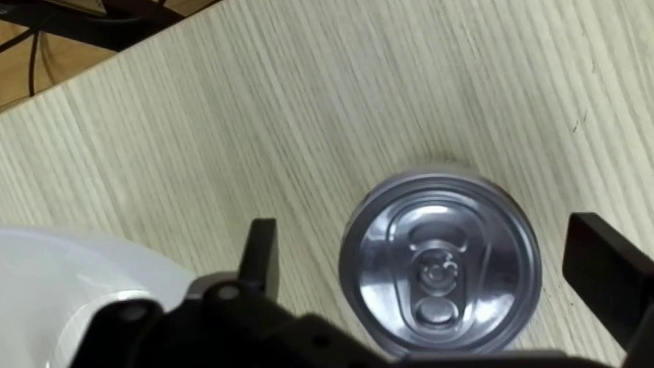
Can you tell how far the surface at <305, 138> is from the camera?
0.257 meters from the camera.
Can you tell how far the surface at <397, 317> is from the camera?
0.150 meters from the camera.
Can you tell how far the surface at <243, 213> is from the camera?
0.266 meters from the camera.
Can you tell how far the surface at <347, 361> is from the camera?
0.084 meters from the camera.
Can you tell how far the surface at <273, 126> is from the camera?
0.260 meters from the camera.
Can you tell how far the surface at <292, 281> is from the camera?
0.265 meters from the camera.
